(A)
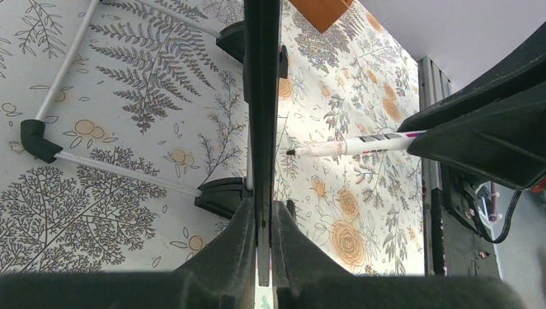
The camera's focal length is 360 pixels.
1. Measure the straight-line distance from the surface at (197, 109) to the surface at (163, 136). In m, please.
0.042 m
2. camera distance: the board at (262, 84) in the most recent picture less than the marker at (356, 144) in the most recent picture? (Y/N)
Y
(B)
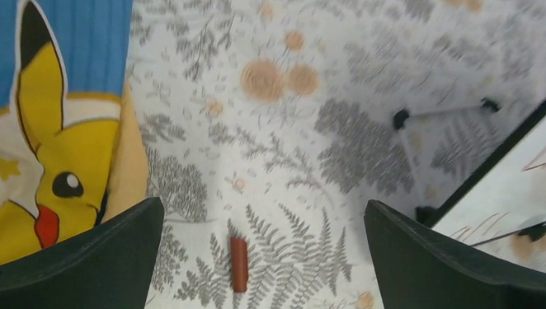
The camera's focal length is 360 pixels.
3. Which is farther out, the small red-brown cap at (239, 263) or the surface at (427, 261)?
The small red-brown cap at (239, 263)
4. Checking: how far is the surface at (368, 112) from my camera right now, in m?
0.357 m
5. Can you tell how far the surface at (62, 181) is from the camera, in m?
0.221 m
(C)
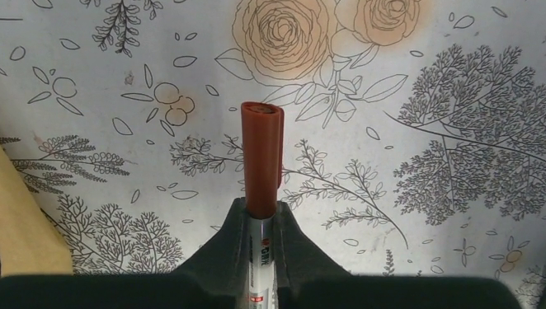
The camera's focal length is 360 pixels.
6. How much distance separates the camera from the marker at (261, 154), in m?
0.109 m
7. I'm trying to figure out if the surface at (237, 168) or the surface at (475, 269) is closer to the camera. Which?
The surface at (237, 168)
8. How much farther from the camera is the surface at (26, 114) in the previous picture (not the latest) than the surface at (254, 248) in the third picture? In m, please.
0.095 m
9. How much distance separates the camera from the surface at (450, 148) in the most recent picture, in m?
0.168 m
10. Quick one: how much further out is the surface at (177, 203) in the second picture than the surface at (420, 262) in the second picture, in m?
0.174 m
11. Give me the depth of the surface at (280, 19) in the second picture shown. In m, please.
0.332 m
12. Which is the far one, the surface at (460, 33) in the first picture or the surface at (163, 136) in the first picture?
The surface at (460, 33) in the first picture
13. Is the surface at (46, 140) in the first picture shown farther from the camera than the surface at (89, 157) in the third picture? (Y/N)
Y
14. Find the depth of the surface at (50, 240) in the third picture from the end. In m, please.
0.170 m
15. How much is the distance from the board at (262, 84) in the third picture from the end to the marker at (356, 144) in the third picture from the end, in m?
0.145 m
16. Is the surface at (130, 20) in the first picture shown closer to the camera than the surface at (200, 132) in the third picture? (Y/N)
N
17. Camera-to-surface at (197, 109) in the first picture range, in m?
0.272 m
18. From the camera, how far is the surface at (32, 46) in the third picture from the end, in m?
0.212 m
